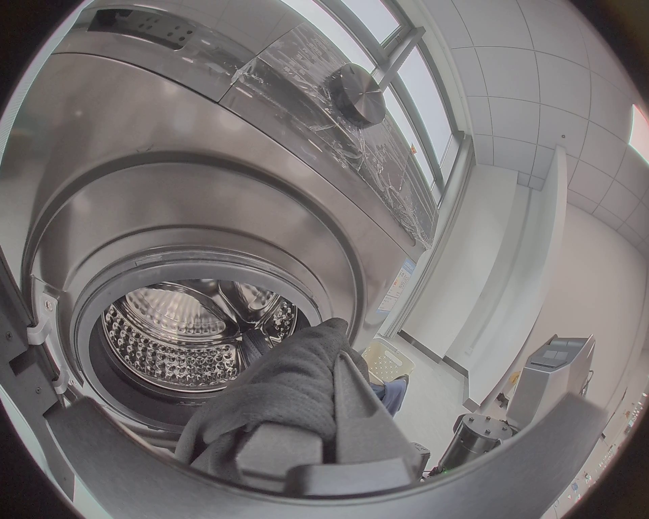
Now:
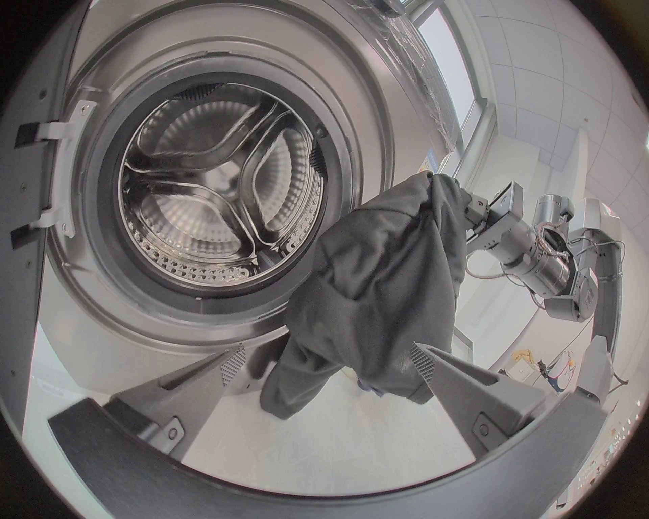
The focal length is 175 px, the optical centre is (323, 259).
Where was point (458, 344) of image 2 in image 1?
[454, 375]
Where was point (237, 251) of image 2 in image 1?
[222, 333]
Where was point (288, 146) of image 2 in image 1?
hidden
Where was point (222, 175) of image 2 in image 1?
hidden
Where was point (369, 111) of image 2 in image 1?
[335, 259]
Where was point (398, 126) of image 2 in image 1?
[368, 260]
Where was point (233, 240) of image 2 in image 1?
[218, 324]
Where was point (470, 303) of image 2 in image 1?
[462, 333]
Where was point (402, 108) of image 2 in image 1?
[373, 240]
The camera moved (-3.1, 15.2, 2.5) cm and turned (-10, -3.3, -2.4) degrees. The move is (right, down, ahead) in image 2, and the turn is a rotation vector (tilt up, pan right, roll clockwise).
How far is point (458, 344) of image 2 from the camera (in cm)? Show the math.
Match in image 1: (454, 375)
Lens distortion: too large to triangulate
Depth by eye ≈ 178.1 cm
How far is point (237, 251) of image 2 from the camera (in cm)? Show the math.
Match in image 1: (222, 333)
Lens distortion: too large to triangulate
Depth by eye ≈ 49.0 cm
